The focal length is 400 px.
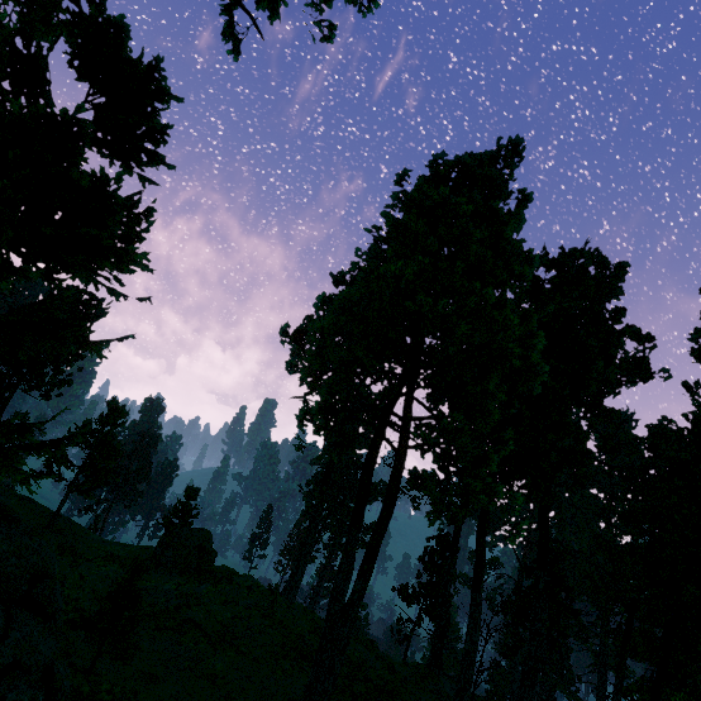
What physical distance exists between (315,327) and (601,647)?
85.9 meters

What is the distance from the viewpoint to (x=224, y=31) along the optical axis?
26.6 metres

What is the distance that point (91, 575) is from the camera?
25.3 meters

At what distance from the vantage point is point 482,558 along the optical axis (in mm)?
21827

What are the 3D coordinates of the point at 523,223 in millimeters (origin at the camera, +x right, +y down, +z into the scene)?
(9549, -7029, 23548)

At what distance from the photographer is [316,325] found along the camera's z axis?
46.8 feet

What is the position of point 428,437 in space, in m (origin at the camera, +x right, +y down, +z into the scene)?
(2.45, 2.81, 12.99)

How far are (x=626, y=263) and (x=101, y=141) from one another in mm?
46949

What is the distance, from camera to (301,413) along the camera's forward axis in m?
21.8

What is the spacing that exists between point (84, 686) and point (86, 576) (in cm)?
2014

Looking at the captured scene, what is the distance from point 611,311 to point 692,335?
6386 mm

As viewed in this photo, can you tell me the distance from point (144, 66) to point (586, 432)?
2666 cm

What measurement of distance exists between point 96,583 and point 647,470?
5521 cm

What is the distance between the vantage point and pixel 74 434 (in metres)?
8.99

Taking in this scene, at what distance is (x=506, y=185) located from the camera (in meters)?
24.0

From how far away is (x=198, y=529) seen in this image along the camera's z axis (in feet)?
108

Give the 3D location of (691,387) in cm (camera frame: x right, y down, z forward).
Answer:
(2600, 297, 3220)

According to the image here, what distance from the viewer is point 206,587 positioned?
2546cm
